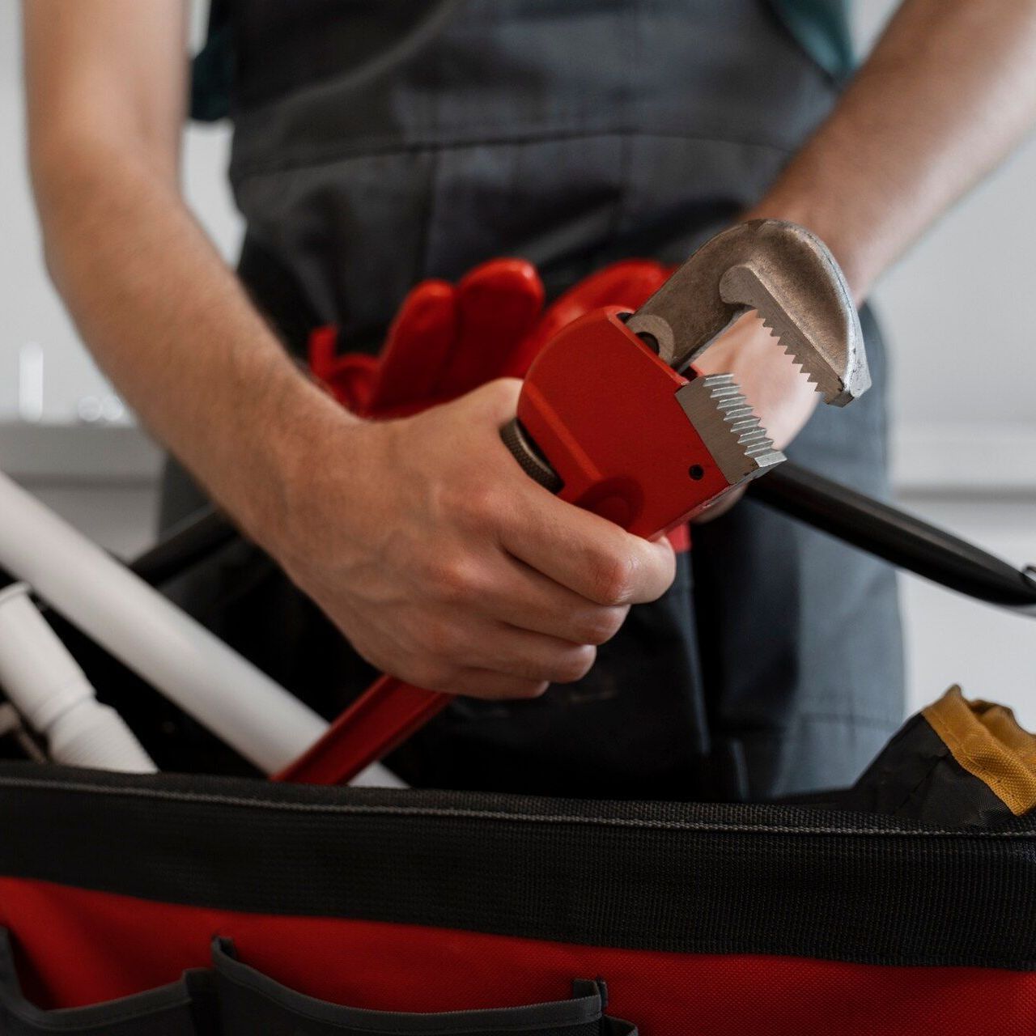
Quick check: width of the red pipe wrench near 646,422? Measure in cm. Round it. Say it as you would aloud.
Answer:
Seven centimetres
In this picture, how far from the camera is the red pipe wrench near 646,422? Measure in cm. Round it. Say it as you would aloud.
Answer:
Fifty-one centimetres
